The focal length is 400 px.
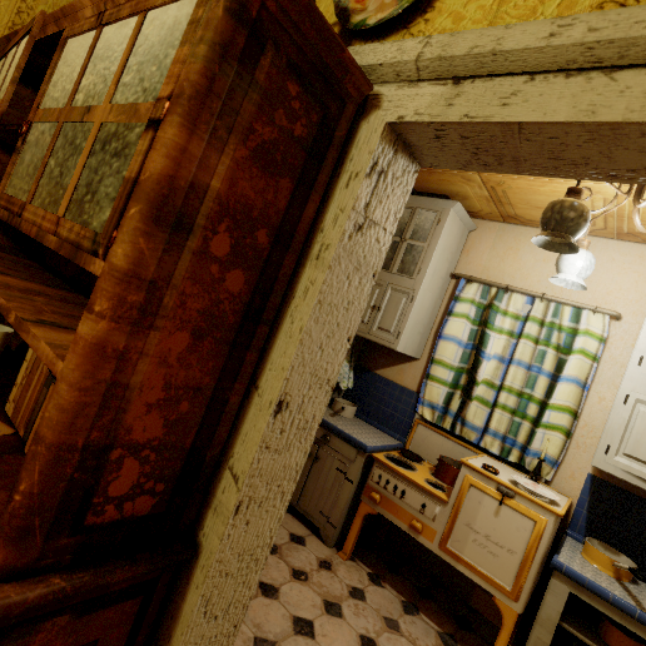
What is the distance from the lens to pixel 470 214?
3.54 metres

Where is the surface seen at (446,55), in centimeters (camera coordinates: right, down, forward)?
(28, -60, 87)

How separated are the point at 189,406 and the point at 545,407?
275 cm

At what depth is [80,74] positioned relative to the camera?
3.56 ft

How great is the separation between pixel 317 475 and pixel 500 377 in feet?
5.40

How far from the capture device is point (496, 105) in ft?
2.68

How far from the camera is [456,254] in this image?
350 centimetres

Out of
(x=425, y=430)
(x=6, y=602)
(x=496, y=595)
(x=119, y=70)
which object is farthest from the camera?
(x=425, y=430)

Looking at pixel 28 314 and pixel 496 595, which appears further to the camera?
pixel 496 595

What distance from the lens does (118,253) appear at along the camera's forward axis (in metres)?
0.74

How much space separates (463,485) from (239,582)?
187cm

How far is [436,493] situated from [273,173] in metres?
2.45

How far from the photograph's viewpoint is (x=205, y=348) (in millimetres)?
915

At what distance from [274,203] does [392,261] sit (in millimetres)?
2588

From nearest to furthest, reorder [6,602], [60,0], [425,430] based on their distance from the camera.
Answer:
[6,602] → [60,0] → [425,430]

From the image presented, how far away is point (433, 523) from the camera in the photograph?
2654 millimetres

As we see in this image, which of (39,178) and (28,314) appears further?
(39,178)

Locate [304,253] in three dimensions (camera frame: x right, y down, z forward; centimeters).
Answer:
(-5, -18, 105)

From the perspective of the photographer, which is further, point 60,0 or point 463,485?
point 463,485

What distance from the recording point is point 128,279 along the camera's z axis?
743 mm

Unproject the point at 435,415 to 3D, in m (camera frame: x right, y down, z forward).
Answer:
(0.95, 0.77, 3.38)

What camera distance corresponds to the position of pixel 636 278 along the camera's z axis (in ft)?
9.08

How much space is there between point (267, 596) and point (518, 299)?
268 centimetres
